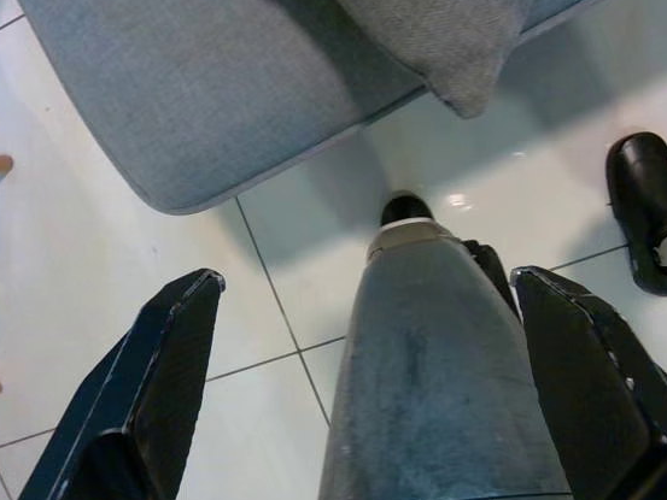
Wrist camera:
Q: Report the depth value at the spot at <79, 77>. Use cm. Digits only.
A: 30.4
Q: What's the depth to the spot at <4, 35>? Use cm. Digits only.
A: 71.8
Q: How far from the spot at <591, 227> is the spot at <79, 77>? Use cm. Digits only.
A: 56.4
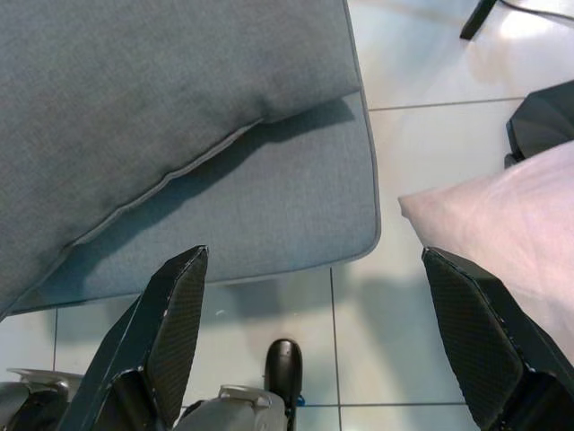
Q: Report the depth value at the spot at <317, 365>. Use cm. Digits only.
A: 67.4
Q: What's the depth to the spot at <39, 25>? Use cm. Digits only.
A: 23.6
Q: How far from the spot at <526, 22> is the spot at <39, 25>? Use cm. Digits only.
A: 83.2
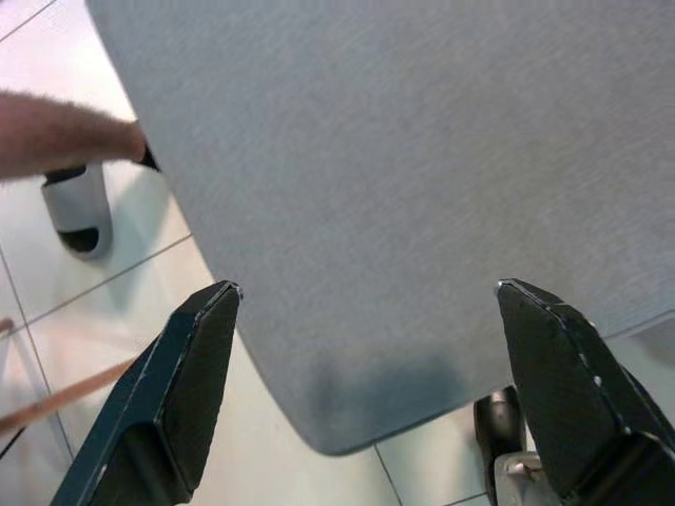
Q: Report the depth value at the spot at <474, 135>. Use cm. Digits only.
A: 28.8
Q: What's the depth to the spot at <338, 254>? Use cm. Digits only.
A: 32.6
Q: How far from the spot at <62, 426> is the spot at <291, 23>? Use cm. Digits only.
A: 94.1
